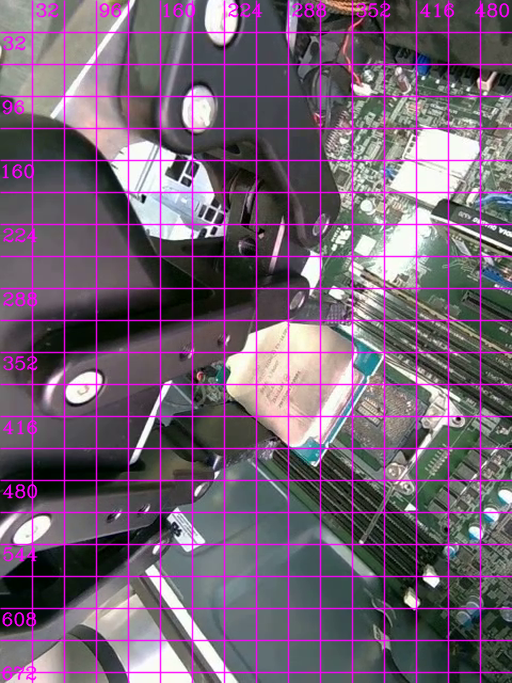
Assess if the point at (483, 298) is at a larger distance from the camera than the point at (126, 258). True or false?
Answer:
True
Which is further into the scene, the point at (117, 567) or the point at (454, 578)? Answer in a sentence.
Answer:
The point at (454, 578), it's more distant.
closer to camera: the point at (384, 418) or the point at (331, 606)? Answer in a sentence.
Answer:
The point at (331, 606) sits closer.
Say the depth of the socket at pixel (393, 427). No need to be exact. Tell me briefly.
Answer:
Roughly 28 cm.
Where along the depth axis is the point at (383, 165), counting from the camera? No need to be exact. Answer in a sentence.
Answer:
Its depth is about 30 cm.
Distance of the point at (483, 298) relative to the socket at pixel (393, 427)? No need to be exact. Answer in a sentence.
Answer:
I'd say 10 cm.
